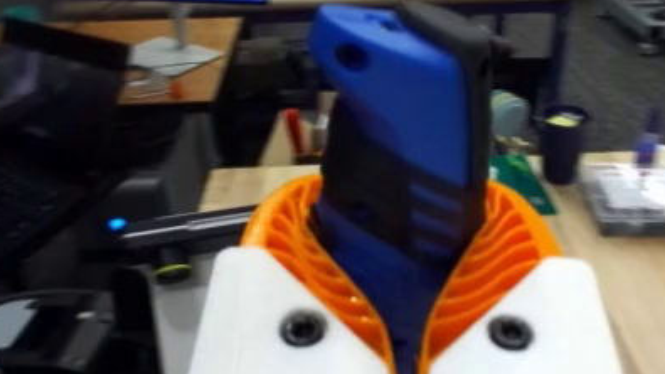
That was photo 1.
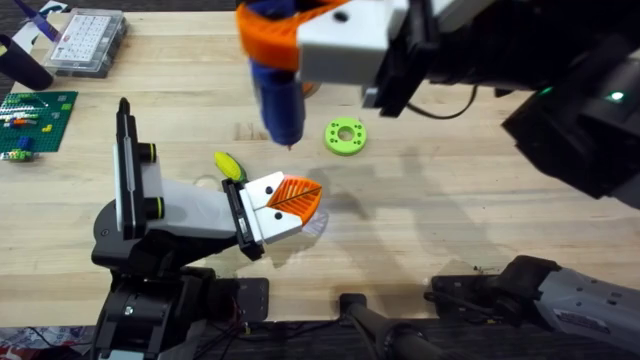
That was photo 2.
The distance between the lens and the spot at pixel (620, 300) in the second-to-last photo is 71cm.
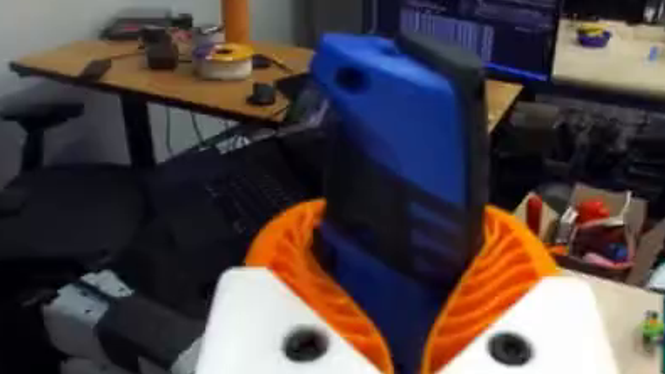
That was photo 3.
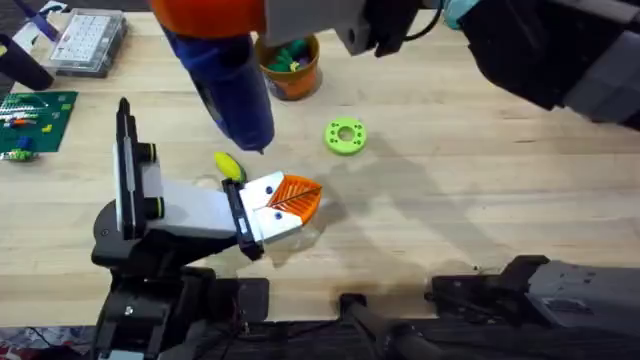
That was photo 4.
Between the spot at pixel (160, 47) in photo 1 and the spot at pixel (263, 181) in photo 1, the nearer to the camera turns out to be the spot at pixel (263, 181) in photo 1.
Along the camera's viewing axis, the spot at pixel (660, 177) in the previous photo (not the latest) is 253cm out.
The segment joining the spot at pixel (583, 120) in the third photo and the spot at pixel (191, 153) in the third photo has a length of 215cm.
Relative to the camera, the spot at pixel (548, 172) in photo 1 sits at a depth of 94cm.
